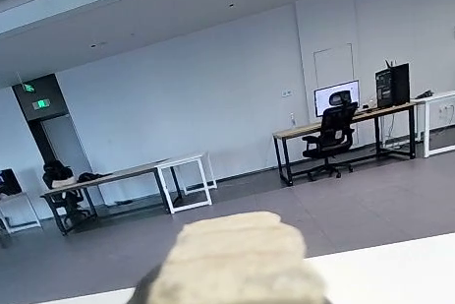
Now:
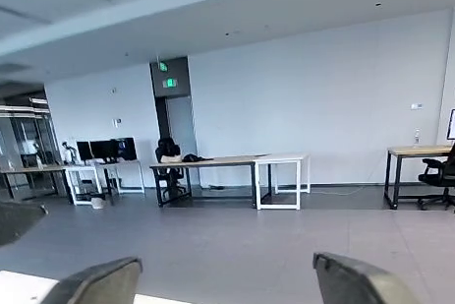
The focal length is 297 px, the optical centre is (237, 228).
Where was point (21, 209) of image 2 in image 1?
out of view
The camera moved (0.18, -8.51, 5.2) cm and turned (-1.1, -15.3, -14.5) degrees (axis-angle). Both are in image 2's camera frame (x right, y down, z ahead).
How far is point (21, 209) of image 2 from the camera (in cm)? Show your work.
Match in image 1: out of view, so can't triangulate
Estimated depth ≈ 19.4 cm
